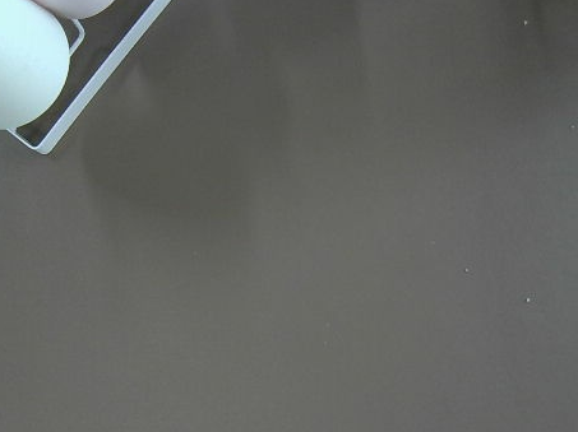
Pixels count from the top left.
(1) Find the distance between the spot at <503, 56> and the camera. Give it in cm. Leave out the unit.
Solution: 39.1
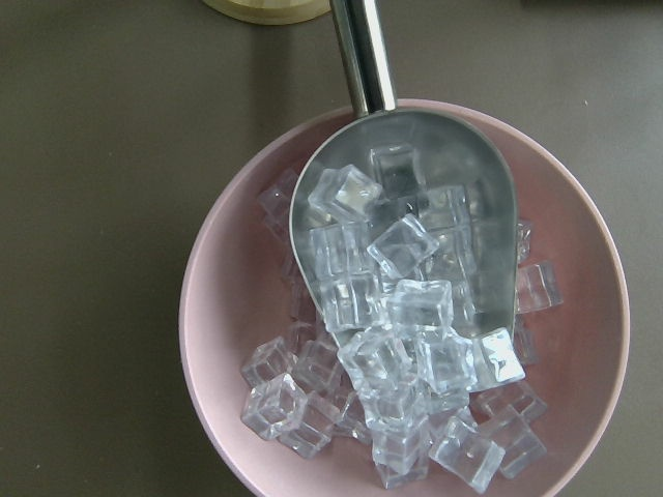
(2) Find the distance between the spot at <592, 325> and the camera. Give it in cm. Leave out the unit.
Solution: 23.2
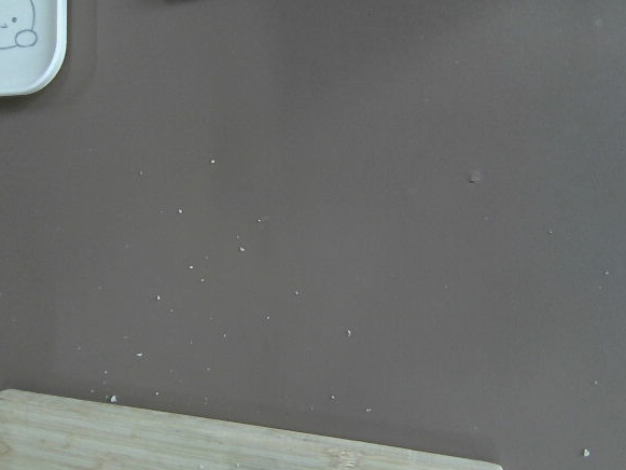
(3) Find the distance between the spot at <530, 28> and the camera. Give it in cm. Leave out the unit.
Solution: 27.1
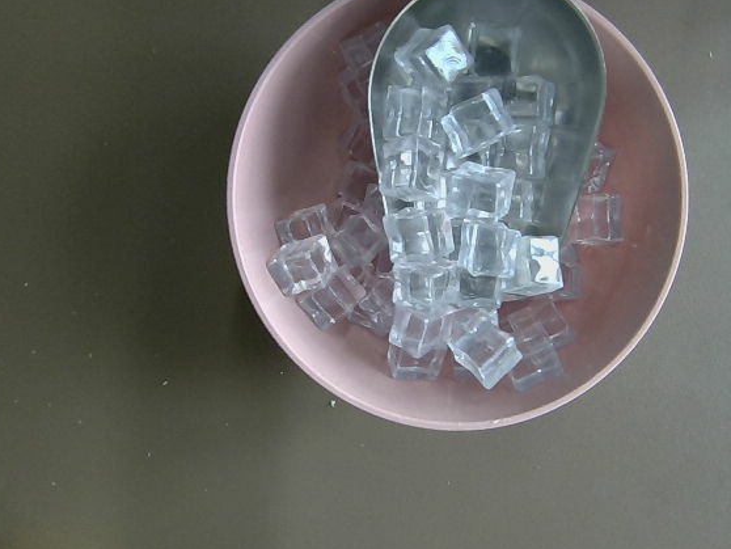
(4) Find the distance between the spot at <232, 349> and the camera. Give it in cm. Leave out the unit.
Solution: 36.0
